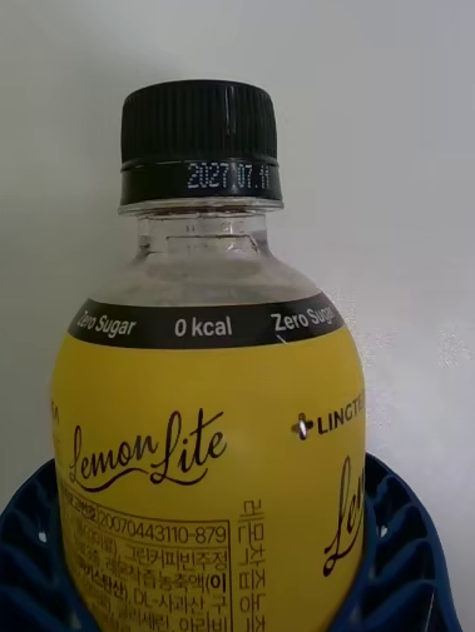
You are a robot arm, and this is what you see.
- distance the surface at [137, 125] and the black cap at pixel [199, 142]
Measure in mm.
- 20 mm
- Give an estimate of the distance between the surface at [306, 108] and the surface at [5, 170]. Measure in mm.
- 87 mm
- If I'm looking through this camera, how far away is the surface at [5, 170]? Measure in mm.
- 133 mm
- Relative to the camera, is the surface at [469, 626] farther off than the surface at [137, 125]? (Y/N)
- Y
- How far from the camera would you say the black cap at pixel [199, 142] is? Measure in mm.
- 126 mm
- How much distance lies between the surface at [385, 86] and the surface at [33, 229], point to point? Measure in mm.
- 108 mm
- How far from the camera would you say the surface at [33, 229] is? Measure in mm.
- 136 mm
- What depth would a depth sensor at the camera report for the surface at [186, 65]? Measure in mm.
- 133 mm
